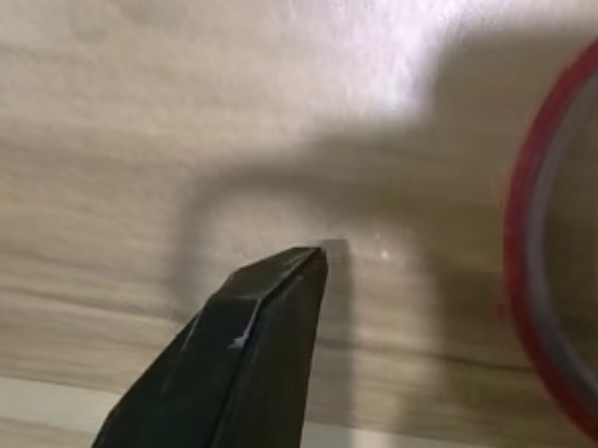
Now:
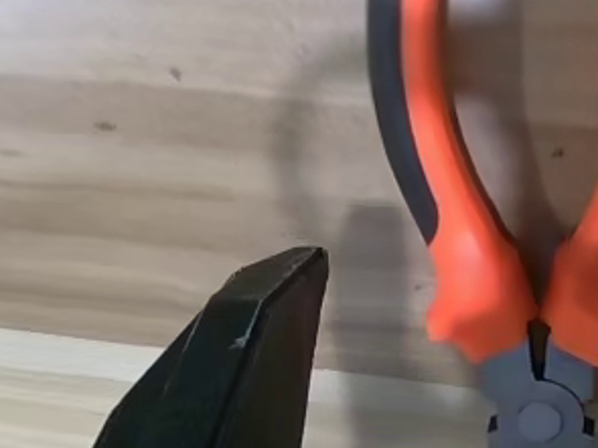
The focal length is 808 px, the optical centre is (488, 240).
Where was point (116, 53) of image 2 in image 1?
out of view
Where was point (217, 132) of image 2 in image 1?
out of view
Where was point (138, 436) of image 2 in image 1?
on the gripper
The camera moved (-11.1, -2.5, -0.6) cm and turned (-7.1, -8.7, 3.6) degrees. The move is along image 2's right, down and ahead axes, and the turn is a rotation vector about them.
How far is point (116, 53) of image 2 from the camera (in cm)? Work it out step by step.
Match in image 1: out of view, so can't triangulate
Estimated depth ≈ 15.6 cm
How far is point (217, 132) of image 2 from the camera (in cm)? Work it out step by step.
Match in image 1: out of view, so can't triangulate
Estimated depth ≈ 15.7 cm
